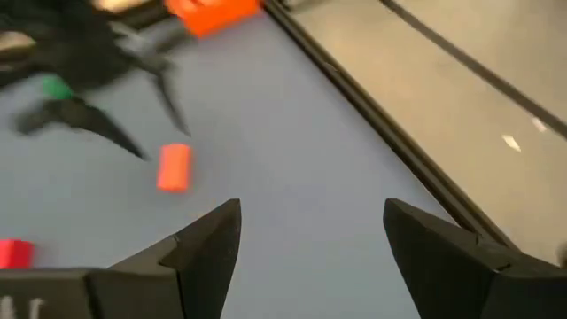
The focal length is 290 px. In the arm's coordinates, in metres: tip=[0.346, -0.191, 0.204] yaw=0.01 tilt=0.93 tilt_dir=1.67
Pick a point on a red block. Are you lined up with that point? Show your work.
Red block: pixel (16, 249)
Spot straight below the gripper: (320, 290)
Error right in the image ≈ -0.332 m
Error up in the image ≈ 0.040 m
Image right, in the arm's axes = (cos(yaw), sin(yaw)) = (cos(0.01), sin(0.01)) = (1.000, 0.010)
Image up, in the arm's axes = (-sin(yaw), cos(yaw)) = (-0.010, 1.000)
Move = error right * image right + error up * image up = -0.332 * (1.000, 0.010) + 0.040 * (-0.010, 1.000) = (-0.332, 0.037) m
Target = tip + move = (0.346, -0.191) + (-0.332, 0.037) = (0.014, -0.154) m
Length of the move = sqrt((-0.332)^2 + 0.037^2) = 0.334 m
Lined up (within 0.02 m)? 0.334 >= 0.02, so no
